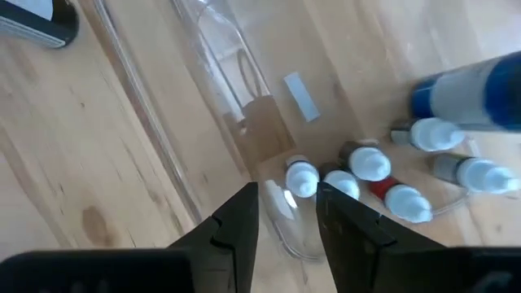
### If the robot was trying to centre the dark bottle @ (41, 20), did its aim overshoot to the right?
yes

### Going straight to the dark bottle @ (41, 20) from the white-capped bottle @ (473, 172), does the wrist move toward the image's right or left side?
left

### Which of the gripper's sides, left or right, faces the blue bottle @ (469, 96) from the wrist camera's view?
right

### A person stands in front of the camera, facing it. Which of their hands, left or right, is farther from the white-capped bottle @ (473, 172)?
right

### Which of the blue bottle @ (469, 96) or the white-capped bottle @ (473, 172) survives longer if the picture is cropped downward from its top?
the white-capped bottle

